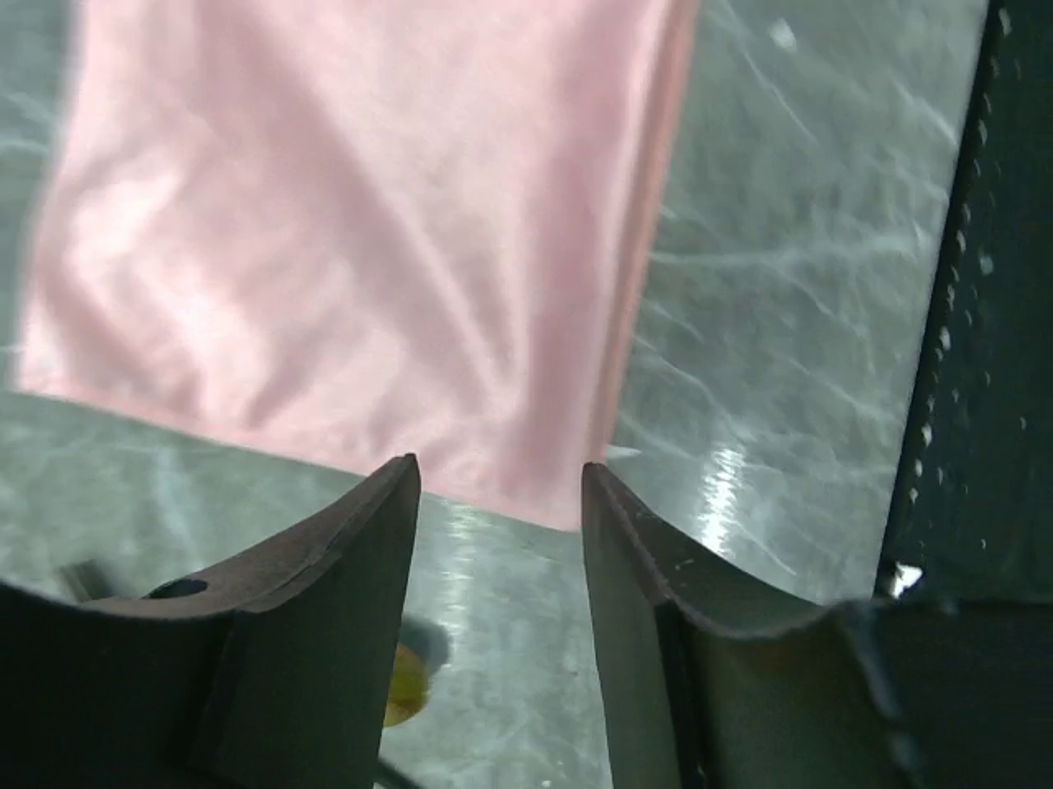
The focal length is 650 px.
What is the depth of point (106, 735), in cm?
4.4
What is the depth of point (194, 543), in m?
0.288
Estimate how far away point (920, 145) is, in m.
0.249
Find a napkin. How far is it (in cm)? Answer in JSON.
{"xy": [364, 230], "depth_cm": 27.2}
